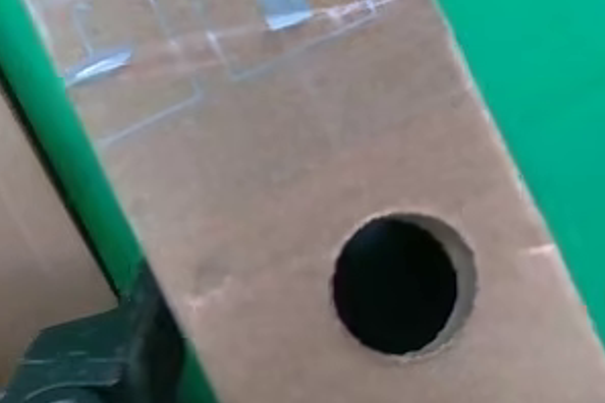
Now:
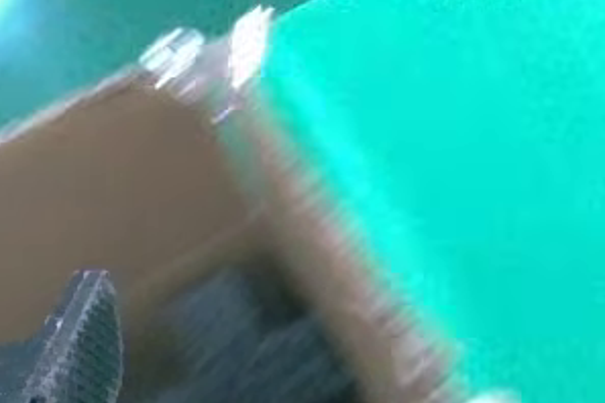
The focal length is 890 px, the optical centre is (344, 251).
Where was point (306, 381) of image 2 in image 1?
out of view
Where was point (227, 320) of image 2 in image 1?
out of view
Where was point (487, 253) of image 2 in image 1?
out of view
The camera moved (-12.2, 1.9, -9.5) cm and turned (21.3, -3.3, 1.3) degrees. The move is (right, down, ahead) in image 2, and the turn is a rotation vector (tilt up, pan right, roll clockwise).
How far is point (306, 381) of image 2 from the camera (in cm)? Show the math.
Match in image 1: out of view, so can't triangulate
Depth ≈ 39.6 cm
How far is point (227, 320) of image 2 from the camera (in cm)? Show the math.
Match in image 1: out of view, so can't triangulate
Depth ≈ 41.7 cm
